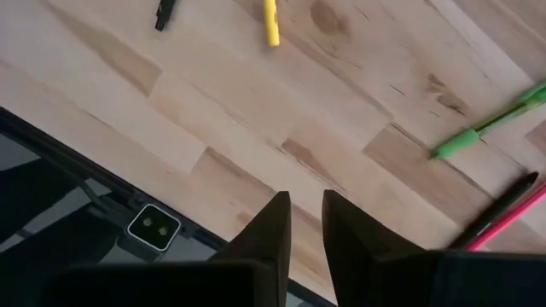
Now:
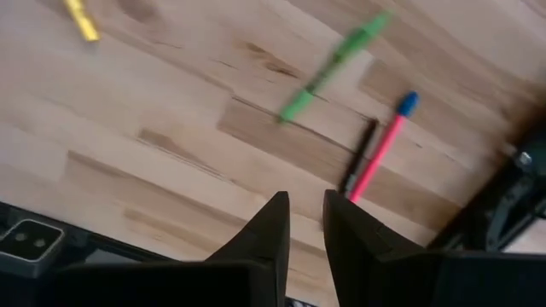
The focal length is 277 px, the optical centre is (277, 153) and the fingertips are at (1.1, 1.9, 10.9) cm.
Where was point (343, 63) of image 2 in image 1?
[524, 111]
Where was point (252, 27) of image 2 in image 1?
[440, 58]
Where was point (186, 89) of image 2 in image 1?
[346, 108]
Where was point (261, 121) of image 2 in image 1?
[410, 152]
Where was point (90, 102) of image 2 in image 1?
[246, 105]
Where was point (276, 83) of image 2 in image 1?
[442, 118]
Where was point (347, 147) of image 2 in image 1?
[491, 194]
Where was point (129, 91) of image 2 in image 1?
[288, 100]
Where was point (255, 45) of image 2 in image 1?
[436, 77]
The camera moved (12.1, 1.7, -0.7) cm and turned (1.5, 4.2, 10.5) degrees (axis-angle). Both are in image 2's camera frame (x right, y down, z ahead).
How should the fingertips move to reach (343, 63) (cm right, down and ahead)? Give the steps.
Same point in image 1: (524, 111)
Lens distortion: small
Corrected for the turn = (524, 111) rotated by (-1.5, -4.2, -10.5) degrees = (479, 81)
Parallax in x = 479 - 343 = 136 px
Pixels from centre = 479 - 277 = 202 px
Depth = (focal length × move right - pixels from centre × move ahead) / parallax = (277 × 12.1 - 202 × (-0.7)) / 136 = (3351.7 - (-141.4)) / 136 = 3493.1 / 136 = 25.7 cm
Right of the camera = (x - centre x) × depth / focal length = (343 - 277) × 25.7 / 277 = 6.1 cm
Down from the camera = (y - centre y) × depth / focal length = (63 - 153) × 25.7 / 277 = -8.4 cm
From the fingertips = (right, down, depth) - fingertips = (6.1, -8.4, 25.7) - (1.1, 1.9, 10.9) = (5.0, -10.3, 14.8) cm
Would the fingertips close on that exact spot? no
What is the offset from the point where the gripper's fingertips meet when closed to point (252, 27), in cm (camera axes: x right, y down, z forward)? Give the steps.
Same point in image 1: (440, 58)
Lens distortion: small
Corrected for the turn = (440, 58) rotated by (-1.5, -4.2, -10.5) degrees = (394, 44)
Parallax in x = 394 - 252 = 142 px
Pixels from centre = 394 - 277 = 117 px
Depth = (focal length × move right - pixels from centre × move ahead) / parallax = (277 × 12.1 - 117 × (-0.7)) / 142 = (3351.7 - (-81.9)) / 142 = 3433.6 / 142 = 24.2 cm
Right of the camera = (x - centre x) × depth / focal length = (252 - 277) × 24.2 / 277 = -2.2 cm
Down from the camera = (y - centre y) × depth / focal length = (27 - 153) × 24.2 / 277 = -11.0 cm
From the fingertips = (right, down, depth) - fingertips = (-2.2, -11.0, 24.2) - (1.1, 1.9, 10.9) = (-3.3, -12.9, 13.3) cm
Would the fingertips close on that exact spot? no
